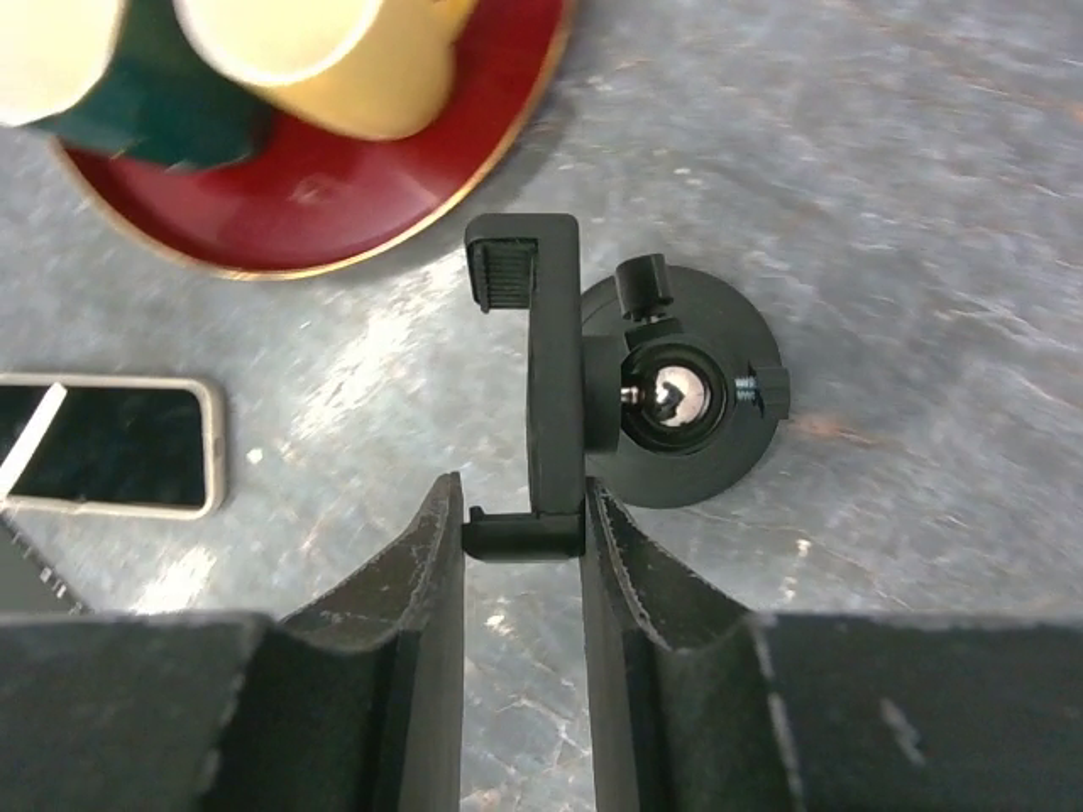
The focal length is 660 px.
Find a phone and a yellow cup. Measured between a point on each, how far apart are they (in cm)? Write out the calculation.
Phone: at (92, 444), depth ~ 36.9 cm
Yellow cup: at (362, 68), depth ~ 24.1 cm
Gap in the image plane ~ 23.7 cm
Depth gap = 36.9 - 24.1 = 12.8 cm
Distance = sqrt(gap in the image plane**2 + depth gap**2) = sqrt(23.7**2 + 12.8**2) = 26.9 cm
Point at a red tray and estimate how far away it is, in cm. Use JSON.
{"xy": [325, 202], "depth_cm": 33.9}
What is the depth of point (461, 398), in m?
0.337
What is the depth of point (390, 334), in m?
0.342
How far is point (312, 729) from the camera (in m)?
0.047
